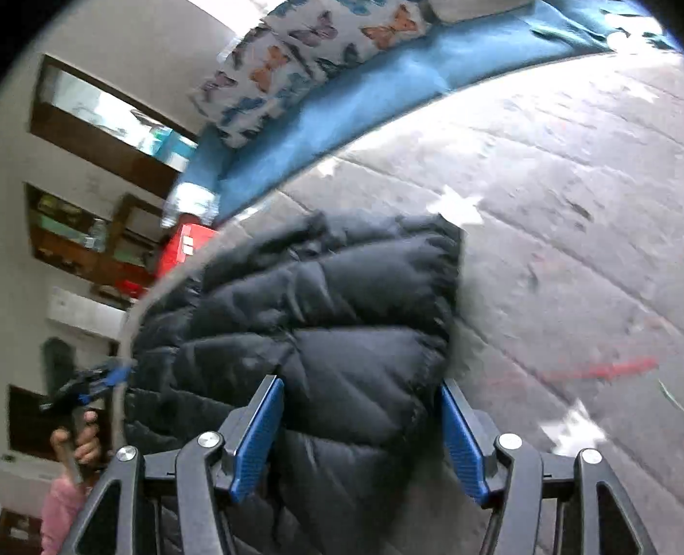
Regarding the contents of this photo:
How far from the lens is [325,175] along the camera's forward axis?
9.27 inches

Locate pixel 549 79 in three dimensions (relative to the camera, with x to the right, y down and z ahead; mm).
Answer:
(156, -160, 149)

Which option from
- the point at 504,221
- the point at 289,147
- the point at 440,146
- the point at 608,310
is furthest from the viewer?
the point at 289,147

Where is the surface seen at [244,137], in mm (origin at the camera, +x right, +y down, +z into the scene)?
(-568, -816, 1518)

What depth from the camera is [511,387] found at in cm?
9.4

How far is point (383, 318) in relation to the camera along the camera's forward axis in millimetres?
119

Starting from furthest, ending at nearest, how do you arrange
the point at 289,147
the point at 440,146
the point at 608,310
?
1. the point at 289,147
2. the point at 440,146
3. the point at 608,310

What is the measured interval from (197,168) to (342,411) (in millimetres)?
1565

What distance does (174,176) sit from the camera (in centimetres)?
236.3

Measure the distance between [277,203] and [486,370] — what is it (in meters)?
0.227

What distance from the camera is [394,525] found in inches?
3.79

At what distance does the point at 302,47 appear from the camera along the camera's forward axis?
111.7cm

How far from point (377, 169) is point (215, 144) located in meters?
1.605

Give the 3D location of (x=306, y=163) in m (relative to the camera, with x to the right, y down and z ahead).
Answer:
(-0.128, -0.401, 0.985)

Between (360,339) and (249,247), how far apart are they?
0.369 feet

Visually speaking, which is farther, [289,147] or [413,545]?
[289,147]

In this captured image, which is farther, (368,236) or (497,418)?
(368,236)

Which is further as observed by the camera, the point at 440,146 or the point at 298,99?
the point at 298,99

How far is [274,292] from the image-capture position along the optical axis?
157 millimetres

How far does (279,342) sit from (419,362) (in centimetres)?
6.9

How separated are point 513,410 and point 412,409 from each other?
4.0cm

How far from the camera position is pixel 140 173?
7.025ft

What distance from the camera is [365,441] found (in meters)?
0.097
